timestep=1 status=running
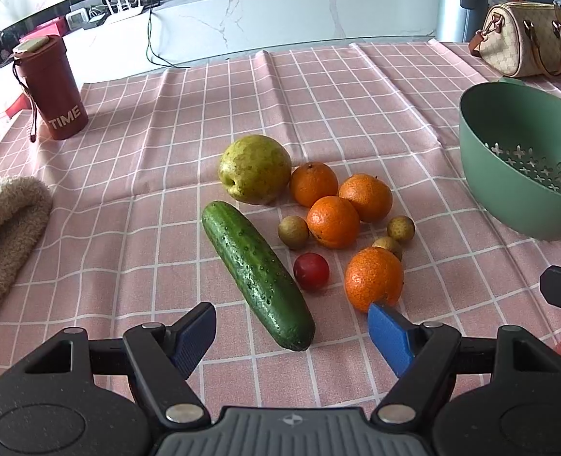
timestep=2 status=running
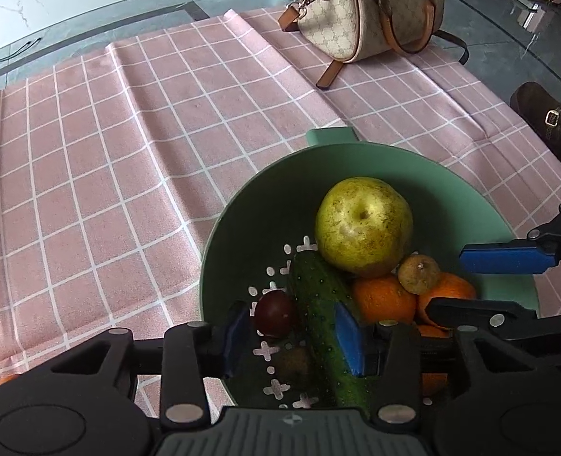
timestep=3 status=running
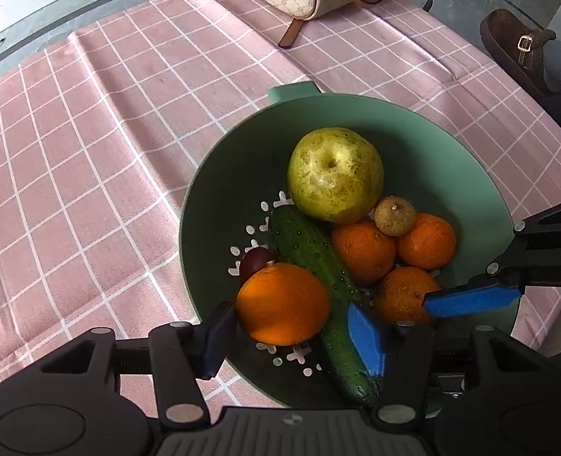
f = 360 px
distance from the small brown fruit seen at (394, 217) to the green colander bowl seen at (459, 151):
0.065 m.
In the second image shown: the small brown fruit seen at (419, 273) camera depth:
0.207 m.
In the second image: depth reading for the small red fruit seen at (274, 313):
0.218 m.
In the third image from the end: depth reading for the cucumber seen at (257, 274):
0.250 m.
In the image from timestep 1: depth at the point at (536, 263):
0.267 m.
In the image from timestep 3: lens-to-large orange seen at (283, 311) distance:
0.144 m.
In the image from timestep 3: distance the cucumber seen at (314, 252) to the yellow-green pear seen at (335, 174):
0.047 m.
